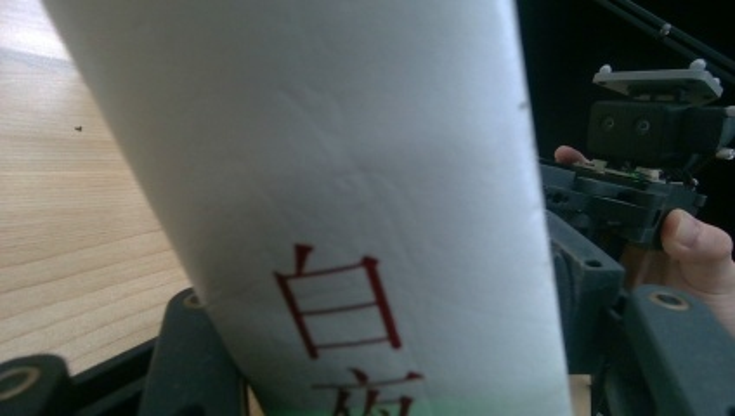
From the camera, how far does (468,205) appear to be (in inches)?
2.12

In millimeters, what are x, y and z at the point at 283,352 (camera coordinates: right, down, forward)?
(-12, 21, 54)

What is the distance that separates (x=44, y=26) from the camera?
274 millimetres

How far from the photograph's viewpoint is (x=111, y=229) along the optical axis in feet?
0.590

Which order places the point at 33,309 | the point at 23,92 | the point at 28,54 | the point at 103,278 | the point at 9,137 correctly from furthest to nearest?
the point at 28,54 → the point at 23,92 → the point at 9,137 → the point at 103,278 → the point at 33,309

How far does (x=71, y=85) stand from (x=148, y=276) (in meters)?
0.158

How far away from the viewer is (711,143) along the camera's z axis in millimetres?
196

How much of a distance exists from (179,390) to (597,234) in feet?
0.625

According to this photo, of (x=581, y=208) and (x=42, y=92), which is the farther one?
(x=42, y=92)

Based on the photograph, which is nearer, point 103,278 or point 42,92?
point 103,278

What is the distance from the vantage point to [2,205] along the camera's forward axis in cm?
15.9

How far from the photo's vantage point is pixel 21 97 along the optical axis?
0.209 m

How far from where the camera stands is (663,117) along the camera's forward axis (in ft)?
0.640

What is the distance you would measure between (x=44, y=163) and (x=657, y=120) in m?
0.315

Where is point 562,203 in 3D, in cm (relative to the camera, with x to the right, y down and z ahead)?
(8.9, -0.2, 17.2)

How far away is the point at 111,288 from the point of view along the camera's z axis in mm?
159

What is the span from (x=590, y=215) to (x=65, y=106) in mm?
296

